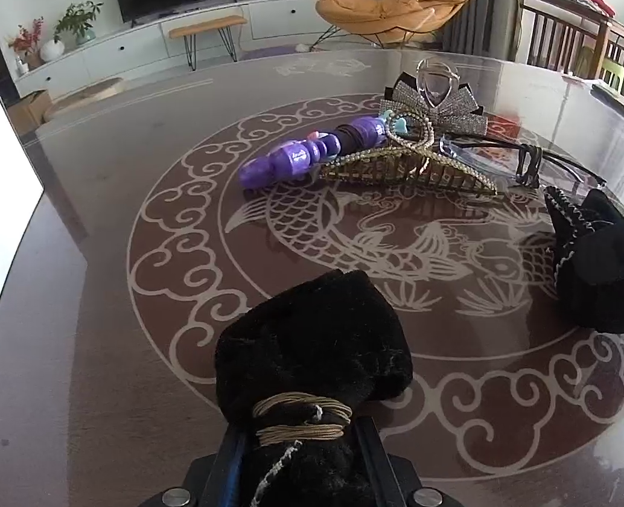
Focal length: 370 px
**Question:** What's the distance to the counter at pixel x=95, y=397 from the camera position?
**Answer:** approximately 137 millimeters

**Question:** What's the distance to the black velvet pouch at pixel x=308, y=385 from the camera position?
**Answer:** approximately 108 millimeters

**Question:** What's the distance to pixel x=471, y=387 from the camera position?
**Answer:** approximately 135 millimeters

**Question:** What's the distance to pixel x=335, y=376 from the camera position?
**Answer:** approximately 110 millimeters

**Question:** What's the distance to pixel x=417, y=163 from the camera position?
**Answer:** approximately 213 millimeters

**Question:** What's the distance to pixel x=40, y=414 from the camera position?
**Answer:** approximately 130 millimeters

